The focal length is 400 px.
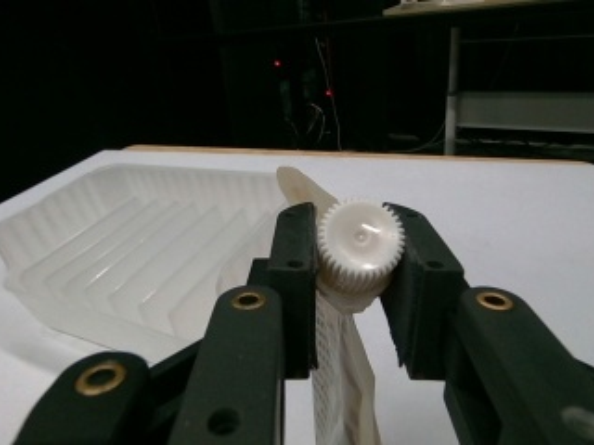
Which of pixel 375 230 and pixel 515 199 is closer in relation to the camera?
pixel 375 230

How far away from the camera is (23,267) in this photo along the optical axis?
1.132ft

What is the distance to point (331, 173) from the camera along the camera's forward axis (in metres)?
0.517

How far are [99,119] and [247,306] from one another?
60.05 inches

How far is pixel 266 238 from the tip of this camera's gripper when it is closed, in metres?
0.157

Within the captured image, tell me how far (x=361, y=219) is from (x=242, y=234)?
0.254 m

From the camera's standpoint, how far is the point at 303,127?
2014 millimetres

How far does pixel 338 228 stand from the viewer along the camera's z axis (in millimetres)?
94

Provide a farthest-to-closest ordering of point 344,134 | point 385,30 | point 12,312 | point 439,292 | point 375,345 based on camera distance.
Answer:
point 344,134 > point 385,30 > point 12,312 > point 375,345 > point 439,292

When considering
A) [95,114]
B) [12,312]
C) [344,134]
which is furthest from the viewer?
[344,134]

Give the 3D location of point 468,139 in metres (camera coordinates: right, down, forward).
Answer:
(0.829, -0.399, 1.911)

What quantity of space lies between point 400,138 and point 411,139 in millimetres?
60

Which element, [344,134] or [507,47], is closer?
[507,47]

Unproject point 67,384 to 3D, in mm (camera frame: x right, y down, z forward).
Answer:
(-31, 22, 56)

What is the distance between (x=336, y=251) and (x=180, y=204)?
0.312 meters

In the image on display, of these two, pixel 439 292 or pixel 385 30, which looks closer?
pixel 439 292

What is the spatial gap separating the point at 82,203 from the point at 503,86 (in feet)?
5.422

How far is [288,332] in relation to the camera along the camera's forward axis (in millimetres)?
76

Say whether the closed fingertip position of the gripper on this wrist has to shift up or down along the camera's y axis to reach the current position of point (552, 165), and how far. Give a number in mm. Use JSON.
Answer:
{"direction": "up", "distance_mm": 70}

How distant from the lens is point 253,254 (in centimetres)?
25.2

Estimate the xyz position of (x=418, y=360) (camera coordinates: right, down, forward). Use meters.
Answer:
(0.024, 0.028, 0.080)

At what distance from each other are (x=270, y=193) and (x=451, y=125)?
1.485 meters

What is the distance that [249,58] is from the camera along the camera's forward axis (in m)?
1.544

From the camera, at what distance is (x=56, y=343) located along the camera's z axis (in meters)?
0.334

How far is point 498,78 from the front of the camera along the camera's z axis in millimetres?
1619

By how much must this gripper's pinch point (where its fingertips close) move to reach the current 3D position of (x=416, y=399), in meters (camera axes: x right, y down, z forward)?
(0.058, 0.099, 0.124)

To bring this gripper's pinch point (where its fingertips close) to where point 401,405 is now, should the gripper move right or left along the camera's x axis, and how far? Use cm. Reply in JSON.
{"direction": "right", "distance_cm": 4.9}
